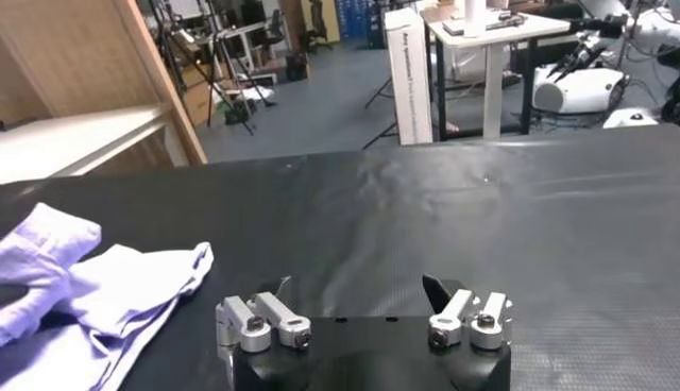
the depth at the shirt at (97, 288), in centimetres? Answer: About 33.1 centimetres from the camera.
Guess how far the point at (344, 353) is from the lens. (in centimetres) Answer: That's 13.9 centimetres.
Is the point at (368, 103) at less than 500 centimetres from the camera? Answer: yep
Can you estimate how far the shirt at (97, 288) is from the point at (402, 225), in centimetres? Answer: About 30.6 centimetres apart.
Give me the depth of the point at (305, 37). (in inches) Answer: Estimated at 244.7 inches.
